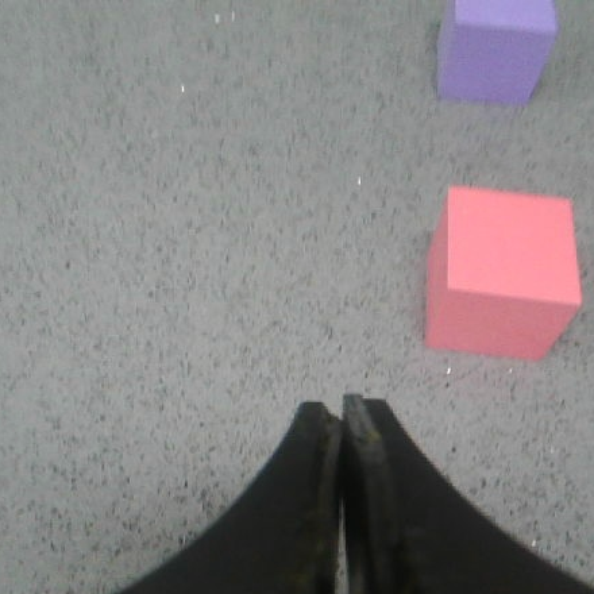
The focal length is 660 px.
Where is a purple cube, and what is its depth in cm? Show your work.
Location: (496, 43)
Opposite edges: (438, 51), (548, 51)
Span in the image = 548 − 438 = 110 px
Actual span ≈ 6.8 cm
Distance from the camera = focal length × actual span ÷ span in the image = 660 × 6.8 ÷ 110 = 40.8 cm
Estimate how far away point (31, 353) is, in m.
0.326
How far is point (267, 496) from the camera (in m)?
0.085
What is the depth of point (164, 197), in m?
0.380
